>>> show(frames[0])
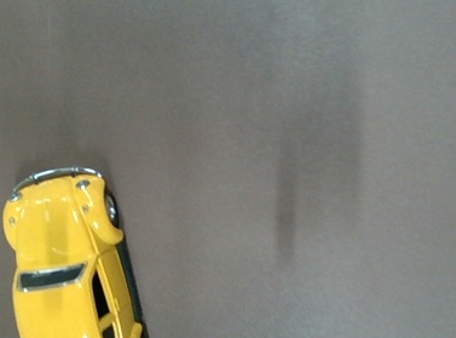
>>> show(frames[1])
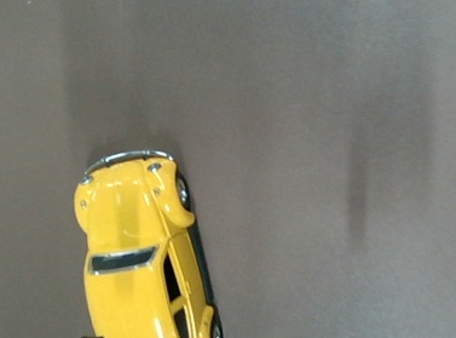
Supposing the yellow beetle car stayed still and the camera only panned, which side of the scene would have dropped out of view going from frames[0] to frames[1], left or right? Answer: Right.
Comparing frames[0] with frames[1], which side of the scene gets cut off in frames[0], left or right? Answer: Left.
